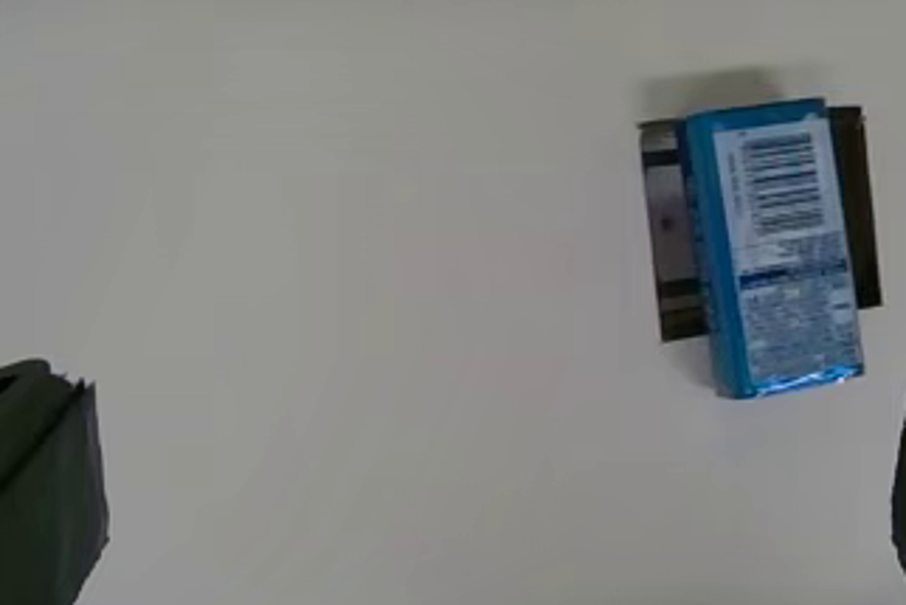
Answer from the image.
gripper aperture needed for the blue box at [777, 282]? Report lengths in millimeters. about 41 millimeters
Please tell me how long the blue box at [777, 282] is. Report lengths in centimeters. about 7.4 centimeters
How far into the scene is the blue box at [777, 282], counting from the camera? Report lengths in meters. about 0.290 meters
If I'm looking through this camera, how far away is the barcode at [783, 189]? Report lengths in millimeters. about 291 millimeters
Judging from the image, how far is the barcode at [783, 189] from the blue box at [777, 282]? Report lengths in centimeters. about 2.5 centimeters
